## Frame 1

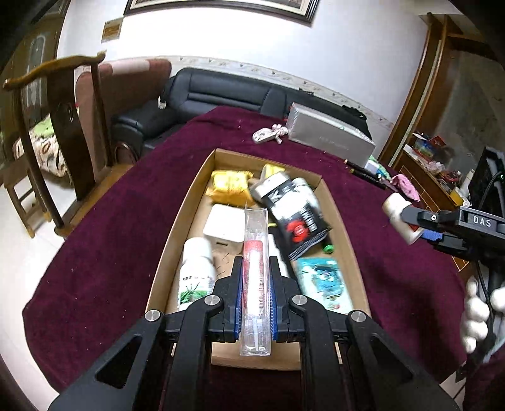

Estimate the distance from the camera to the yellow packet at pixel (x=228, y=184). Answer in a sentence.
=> From the viewpoint of this photo, the yellow packet at pixel (x=228, y=184) is 0.257 m away.
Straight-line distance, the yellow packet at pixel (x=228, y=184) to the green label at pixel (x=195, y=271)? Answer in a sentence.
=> The yellow packet at pixel (x=228, y=184) and the green label at pixel (x=195, y=271) sit about 0.139 m from each other.
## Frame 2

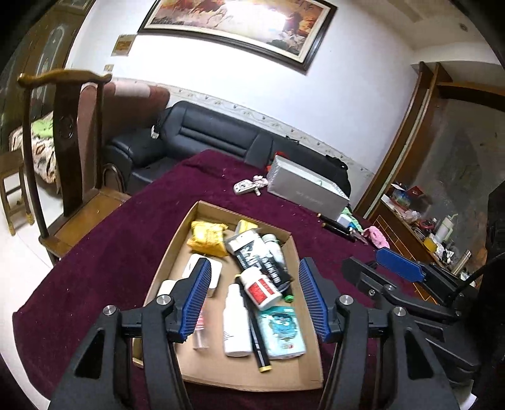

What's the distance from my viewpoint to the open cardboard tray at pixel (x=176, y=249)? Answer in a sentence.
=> Looking through the camera, the open cardboard tray at pixel (x=176, y=249) is about 0.268 m away.
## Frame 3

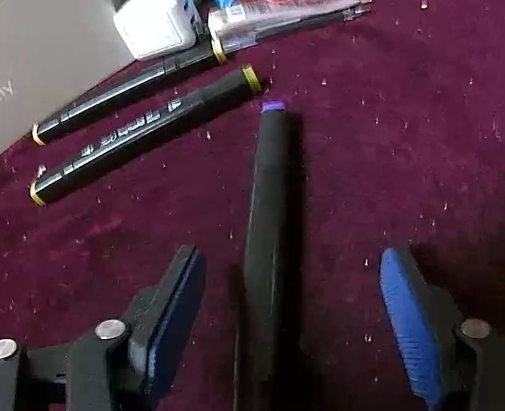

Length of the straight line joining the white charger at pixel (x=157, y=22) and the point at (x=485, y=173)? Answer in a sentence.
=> Taking depth into account, the white charger at pixel (x=157, y=22) and the point at (x=485, y=173) are 0.201 m apart.
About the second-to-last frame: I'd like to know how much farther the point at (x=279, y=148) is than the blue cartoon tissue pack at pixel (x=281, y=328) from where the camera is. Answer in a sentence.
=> The point at (x=279, y=148) is farther from the camera than the blue cartoon tissue pack at pixel (x=281, y=328) by 1.366 m.
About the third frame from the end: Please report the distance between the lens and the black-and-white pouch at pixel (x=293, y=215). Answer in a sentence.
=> The black-and-white pouch at pixel (x=293, y=215) appears at a camera distance of 0.238 m.
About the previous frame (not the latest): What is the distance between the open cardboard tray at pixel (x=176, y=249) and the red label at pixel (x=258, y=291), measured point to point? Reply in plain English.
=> Straight-line distance, the open cardboard tray at pixel (x=176, y=249) to the red label at pixel (x=258, y=291): 0.132 m.
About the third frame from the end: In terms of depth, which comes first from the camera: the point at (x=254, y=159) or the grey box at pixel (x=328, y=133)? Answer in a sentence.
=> Of the point at (x=254, y=159) and the grey box at pixel (x=328, y=133), the lower depth value goes to the point at (x=254, y=159).
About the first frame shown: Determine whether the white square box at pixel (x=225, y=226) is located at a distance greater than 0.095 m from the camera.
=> Yes.
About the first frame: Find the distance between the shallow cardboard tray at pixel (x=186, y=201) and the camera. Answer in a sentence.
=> From the lens, the shallow cardboard tray at pixel (x=186, y=201) is about 0.207 m away.
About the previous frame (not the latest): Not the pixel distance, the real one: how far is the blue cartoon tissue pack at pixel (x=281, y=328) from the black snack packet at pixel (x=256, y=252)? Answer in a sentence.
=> The real-world distance between the blue cartoon tissue pack at pixel (x=281, y=328) and the black snack packet at pixel (x=256, y=252) is approximately 0.120 m.
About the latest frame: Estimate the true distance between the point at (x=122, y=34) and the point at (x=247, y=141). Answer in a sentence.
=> The straight-line distance between the point at (x=122, y=34) and the point at (x=247, y=141) is 0.127 m.
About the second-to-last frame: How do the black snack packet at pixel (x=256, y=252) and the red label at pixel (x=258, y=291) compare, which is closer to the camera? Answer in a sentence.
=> Between the black snack packet at pixel (x=256, y=252) and the red label at pixel (x=258, y=291), the lens is nearest to the red label.
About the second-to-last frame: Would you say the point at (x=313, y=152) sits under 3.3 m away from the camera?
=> Yes.
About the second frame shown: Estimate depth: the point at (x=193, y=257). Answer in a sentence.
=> Relative to the camera, the point at (x=193, y=257) sits at a depth of 0.252 m.
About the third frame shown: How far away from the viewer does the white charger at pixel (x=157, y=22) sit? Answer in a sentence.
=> Measured from the camera, the white charger at pixel (x=157, y=22) is 0.215 m away.
